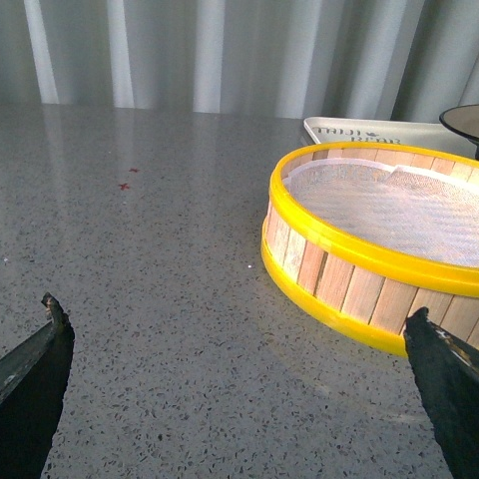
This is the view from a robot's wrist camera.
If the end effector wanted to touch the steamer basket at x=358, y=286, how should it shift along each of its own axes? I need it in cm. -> The gripper should go 9 cm right, 7 cm down and 12 cm forward.
